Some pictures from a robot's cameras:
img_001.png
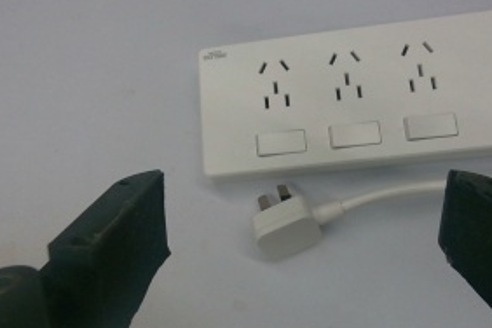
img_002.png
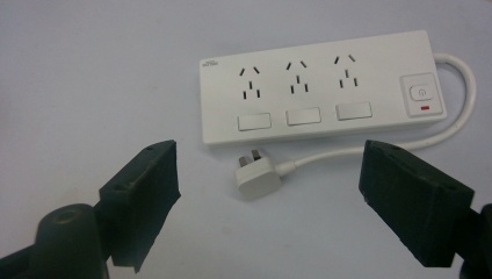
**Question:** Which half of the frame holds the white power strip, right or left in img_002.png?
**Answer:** Right.

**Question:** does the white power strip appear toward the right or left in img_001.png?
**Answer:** Right.

